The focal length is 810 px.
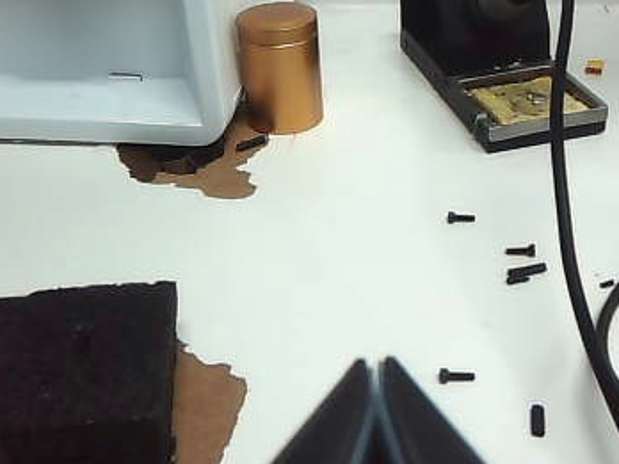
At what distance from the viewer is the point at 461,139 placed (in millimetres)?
448

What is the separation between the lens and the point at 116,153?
460 mm

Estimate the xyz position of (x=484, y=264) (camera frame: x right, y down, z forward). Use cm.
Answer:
(7.8, 1.4, 35.8)

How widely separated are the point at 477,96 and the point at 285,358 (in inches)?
8.54

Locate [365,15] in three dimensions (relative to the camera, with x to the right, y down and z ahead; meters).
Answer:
(0.043, -0.169, 0.618)

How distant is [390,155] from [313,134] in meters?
0.052

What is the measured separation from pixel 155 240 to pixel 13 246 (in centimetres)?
6.7

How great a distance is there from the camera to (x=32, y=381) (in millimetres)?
275

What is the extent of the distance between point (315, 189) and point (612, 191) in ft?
0.493

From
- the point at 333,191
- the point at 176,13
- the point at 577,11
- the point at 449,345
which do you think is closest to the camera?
the point at 449,345

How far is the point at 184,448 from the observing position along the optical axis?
0.286 meters

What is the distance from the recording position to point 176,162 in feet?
1.472

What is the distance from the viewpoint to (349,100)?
0.497 metres

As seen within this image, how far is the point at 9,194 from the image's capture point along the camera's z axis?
0.433m

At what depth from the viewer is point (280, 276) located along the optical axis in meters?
0.361

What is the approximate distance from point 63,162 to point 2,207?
4.6 cm

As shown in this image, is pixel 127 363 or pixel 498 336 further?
pixel 498 336

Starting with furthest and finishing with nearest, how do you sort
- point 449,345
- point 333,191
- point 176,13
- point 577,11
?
point 577,11, point 176,13, point 333,191, point 449,345

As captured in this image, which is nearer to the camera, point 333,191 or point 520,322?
point 520,322

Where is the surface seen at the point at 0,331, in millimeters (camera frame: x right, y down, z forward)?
(-107, 34, 294)

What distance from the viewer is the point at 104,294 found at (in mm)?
308

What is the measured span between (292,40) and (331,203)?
0.099m

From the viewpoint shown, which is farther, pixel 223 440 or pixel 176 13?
pixel 176 13
